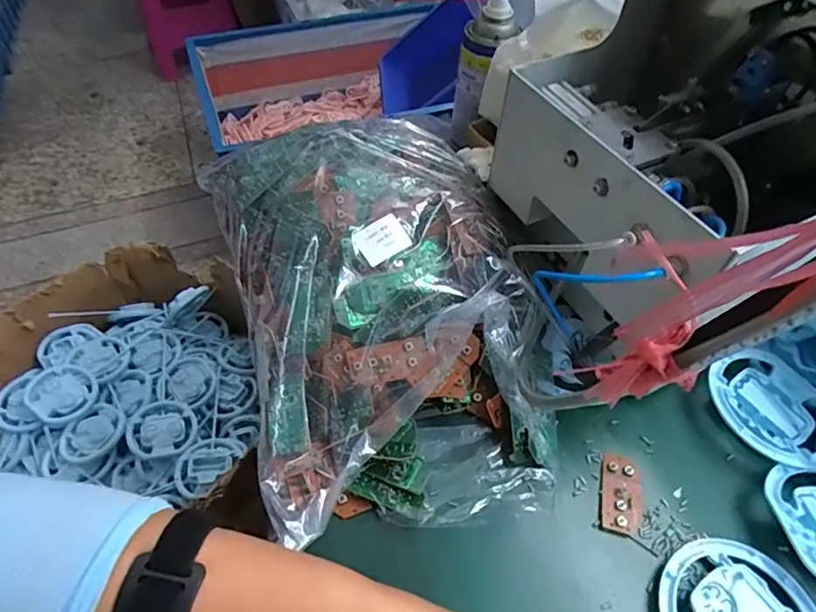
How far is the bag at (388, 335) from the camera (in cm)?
42.9
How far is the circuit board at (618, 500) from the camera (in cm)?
39.1
